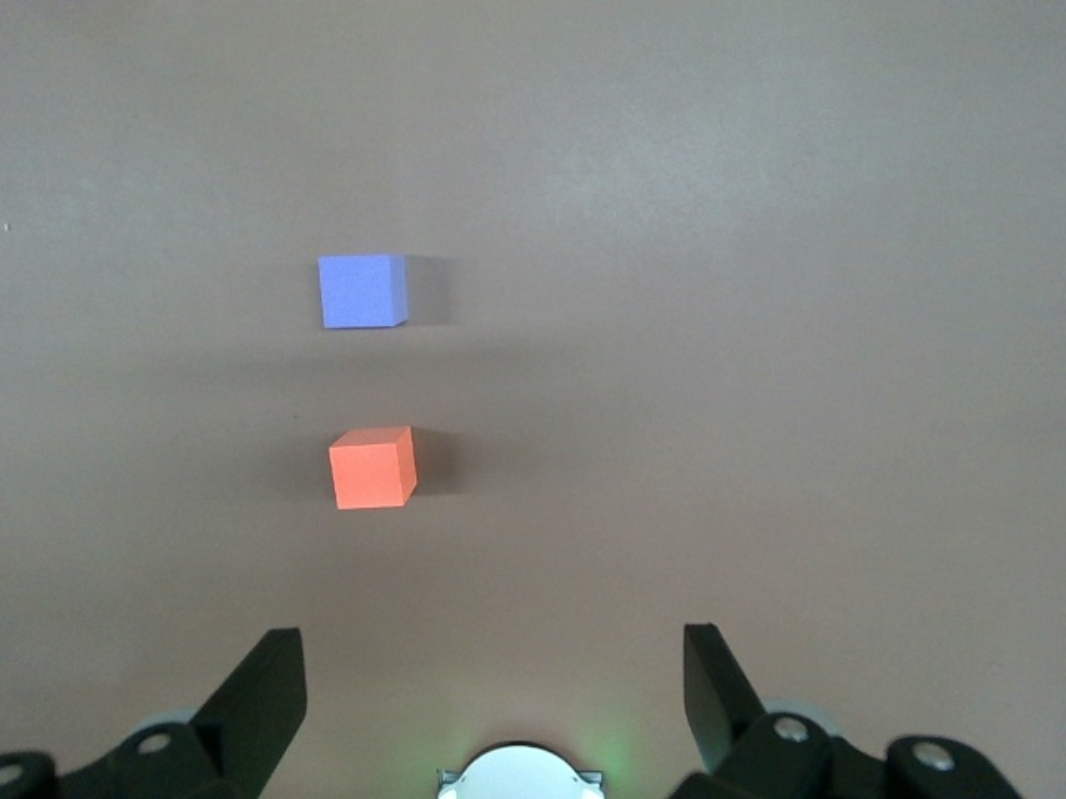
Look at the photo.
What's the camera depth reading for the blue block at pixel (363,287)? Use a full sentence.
From the viewpoint of this photo, the blue block at pixel (363,287) is 540 millimeters away.
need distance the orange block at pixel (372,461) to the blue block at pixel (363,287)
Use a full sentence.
From the orange block at pixel (372,461) to the blue block at pixel (363,287) it is 156 millimeters.
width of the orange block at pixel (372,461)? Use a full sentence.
The orange block at pixel (372,461) has a width of 75 millimeters.
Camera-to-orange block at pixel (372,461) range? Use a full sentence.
Seen from the camera, the orange block at pixel (372,461) lies at a depth of 580 millimeters.
